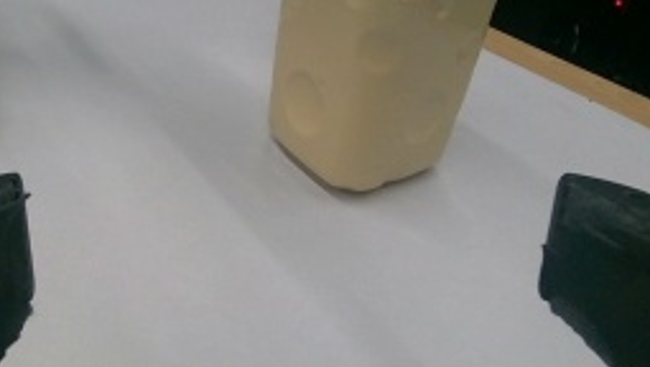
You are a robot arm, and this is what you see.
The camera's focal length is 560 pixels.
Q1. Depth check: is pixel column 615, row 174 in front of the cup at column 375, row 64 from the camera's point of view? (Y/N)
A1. N

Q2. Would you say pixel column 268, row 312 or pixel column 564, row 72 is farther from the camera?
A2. pixel column 564, row 72

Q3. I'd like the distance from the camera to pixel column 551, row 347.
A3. 23.8 centimetres

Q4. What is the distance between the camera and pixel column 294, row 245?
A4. 25.8 centimetres

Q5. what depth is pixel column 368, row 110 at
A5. 25.8 centimetres

